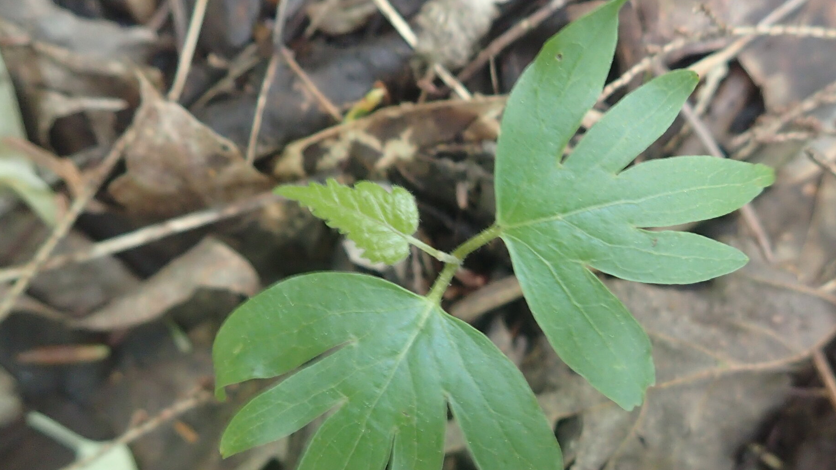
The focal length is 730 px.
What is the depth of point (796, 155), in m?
0.067
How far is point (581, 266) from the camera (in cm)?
5.1
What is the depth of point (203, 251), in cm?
6.9
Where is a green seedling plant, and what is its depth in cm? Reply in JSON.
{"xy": [438, 353], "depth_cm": 5.2}
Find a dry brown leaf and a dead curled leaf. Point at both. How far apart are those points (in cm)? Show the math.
Dry brown leaf: pixel (719, 360), depth ≈ 6.4 cm
Dead curled leaf: pixel (177, 286), depth ≈ 6.9 cm
Gap in the image plane ≈ 5.0 cm
Depth gap = 6.9 − 6.4 = 0.5 cm
Straight-line distance = √(gap in the image plane² + depth gap²) = √(5.0² + 0.5²) = 5.0 cm
